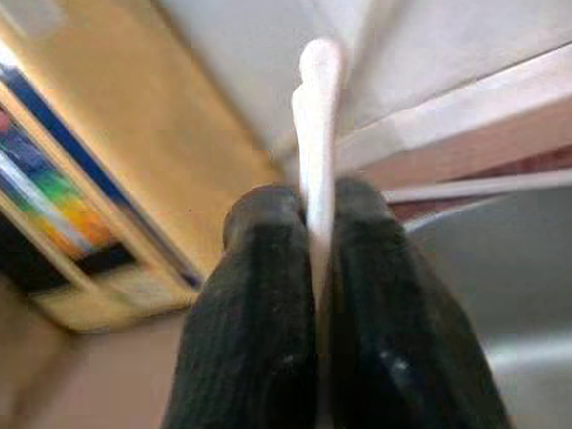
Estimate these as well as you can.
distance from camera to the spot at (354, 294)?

roughly 6.5 centimetres

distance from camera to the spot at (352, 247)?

roughly 7.1 centimetres

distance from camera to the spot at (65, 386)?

roughly 45.1 centimetres

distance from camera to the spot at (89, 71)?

roughly 31.7 centimetres

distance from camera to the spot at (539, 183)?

roughly 30.7 centimetres

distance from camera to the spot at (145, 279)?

roughly 38.0 centimetres

